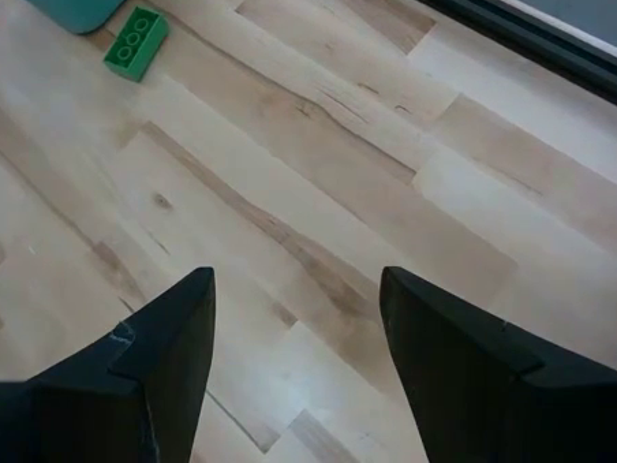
### Tell me the sideways distance I'd have to cover to line up with the teal bin located at 79,0. I need it in cm. Roughly is fine. Don't use digits.
Left eighteen centimetres.

### Tell me the sideways distance I'd have to cover to line up with the green block located at 130,53. I need it in cm. Roughly is fine. Don't use digits.
Left fourteen centimetres.

### How should the TCP move vertically in its camera image, up or down, to point straight at the green block located at 130,53?
Up.

### Determine if the end effector, advanced 46 centimetres along its pointing direction, would still be short of the teal bin located at 79,0.
No.

### Would the green block located at 130,53 remain out ahead of the end effector after it moves 14 centimetres forward?
Yes.

